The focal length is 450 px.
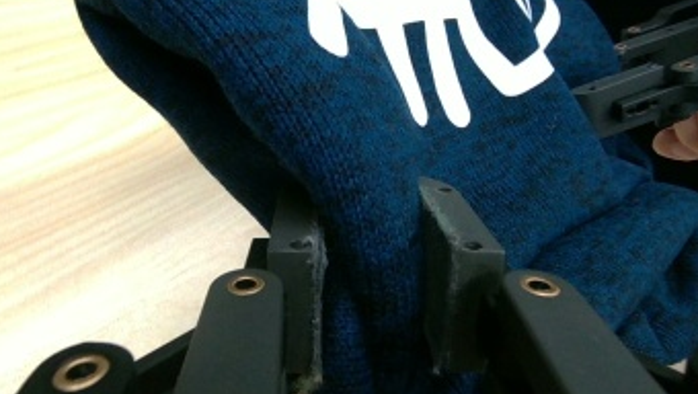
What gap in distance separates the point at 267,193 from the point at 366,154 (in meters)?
0.031

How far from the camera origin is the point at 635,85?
186mm

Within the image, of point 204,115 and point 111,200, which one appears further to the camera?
point 111,200

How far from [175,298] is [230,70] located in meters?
0.156

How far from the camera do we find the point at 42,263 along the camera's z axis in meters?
0.190

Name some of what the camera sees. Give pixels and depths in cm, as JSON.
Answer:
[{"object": "knit", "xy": [425, 126], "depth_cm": 11.9}]

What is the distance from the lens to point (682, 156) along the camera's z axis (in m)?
0.257

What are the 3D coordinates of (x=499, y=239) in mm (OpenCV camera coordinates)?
(40, 11, 122)

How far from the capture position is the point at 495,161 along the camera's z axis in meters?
0.135

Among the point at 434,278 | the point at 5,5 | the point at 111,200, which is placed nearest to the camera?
the point at 434,278

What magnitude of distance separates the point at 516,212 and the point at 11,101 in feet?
0.861

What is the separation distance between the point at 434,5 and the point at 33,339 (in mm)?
194

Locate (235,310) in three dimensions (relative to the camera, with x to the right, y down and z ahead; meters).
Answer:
(-0.016, 0.016, 0.064)

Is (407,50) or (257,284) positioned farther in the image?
(407,50)

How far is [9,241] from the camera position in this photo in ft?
0.625

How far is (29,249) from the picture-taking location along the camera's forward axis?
0.192m

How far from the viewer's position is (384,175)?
0.289 ft

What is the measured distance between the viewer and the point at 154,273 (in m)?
0.208
